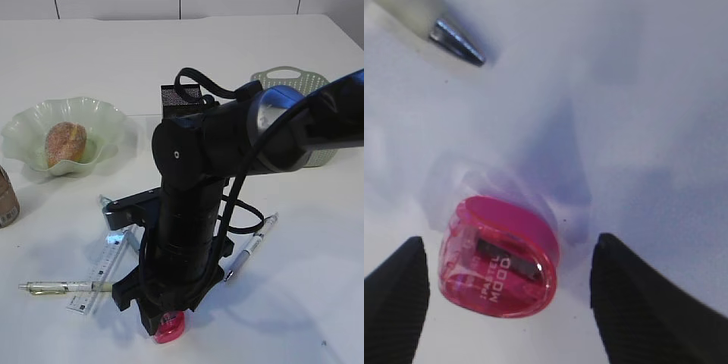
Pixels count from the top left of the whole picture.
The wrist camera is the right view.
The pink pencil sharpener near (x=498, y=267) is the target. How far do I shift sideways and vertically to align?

0.3 cm to the left, then 0.6 cm down

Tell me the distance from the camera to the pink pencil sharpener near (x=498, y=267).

12.0 cm

